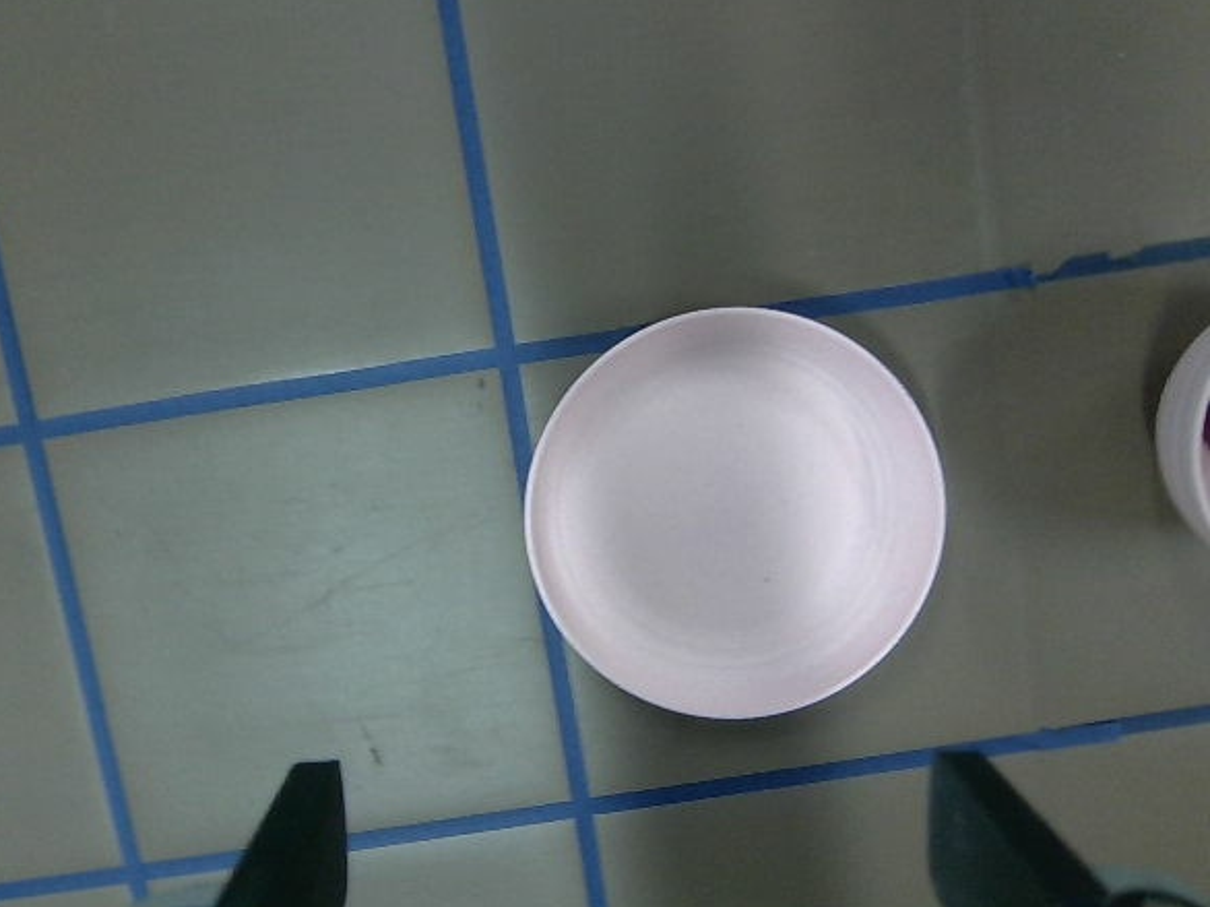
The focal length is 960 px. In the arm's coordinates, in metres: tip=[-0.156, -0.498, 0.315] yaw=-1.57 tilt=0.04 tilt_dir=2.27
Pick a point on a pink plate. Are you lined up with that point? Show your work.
Pink plate: pixel (736, 494)
Where the gripper would land: (598, 470)
Error right in the picture ≈ 0.069 m
Error up in the picture ≈ -0.013 m
Picture right, in the arm's axes = (cos(yaw), sin(yaw)) = (cos(-1.57), sin(-1.57)) = (0.001, -1.000)
Picture up, in the arm's axes = (-sin(yaw), cos(yaw)) = (1.000, 0.001)
Move = error right × picture right + error up × picture up = 0.069 × (0.001, -1.000) + (-0.013) × (1.000, 0.001) = (-0.013, -0.069) m
New position = tip + move = (-0.156, -0.498) + (-0.013, -0.069) = (-0.169, -0.567) m
Length of the move = √((-0.013)² + (-0.069)²) = 0.070 m
Lined up (within 0.02 m)? 0.070 ≥ 0.02, so no
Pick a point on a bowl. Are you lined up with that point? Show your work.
Bowl: pixel (1180, 470)
Where the gripper would land: (598, 470)
Error right in the picture ≈ 0.285 m
Error up in the picture ≈ 0.000 m
Picture right, in the arm's axes = (cos(yaw), sin(yaw)) = (cos(-1.57), sin(-1.57)) = (0.001, -1.000)
Picture up, in the arm's axes = (-sin(yaw), cos(yaw)) = (1.000, 0.001)
Move = error right × picture right + error up × picture up = 0.285 × (0.001, -1.000) + 0.000 × (1.000, 0.001) = (0.000, -0.285) m
New position = tip + move = (-0.156, -0.498) + (0.000, -0.285) = (-0.156, -0.783) m
Length of the move = √(0.000² + (-0.285)²) = 0.285 m
Lined up (within 0.02 m)? 0.285 ≥ 0.02, so no
